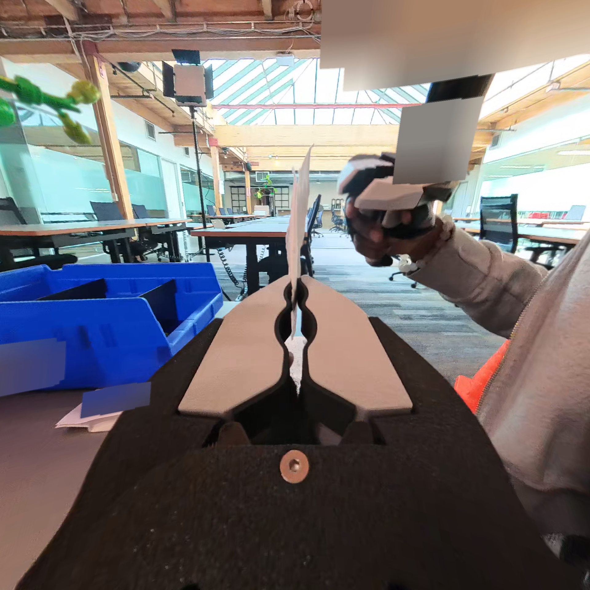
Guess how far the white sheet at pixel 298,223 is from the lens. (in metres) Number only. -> 0.12
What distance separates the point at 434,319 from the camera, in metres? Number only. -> 2.13
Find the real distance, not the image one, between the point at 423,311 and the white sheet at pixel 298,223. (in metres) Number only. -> 2.50
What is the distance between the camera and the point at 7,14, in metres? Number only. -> 3.22
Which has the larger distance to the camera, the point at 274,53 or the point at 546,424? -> point at 274,53
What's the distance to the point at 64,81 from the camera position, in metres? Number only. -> 4.23
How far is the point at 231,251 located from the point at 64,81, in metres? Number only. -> 3.94
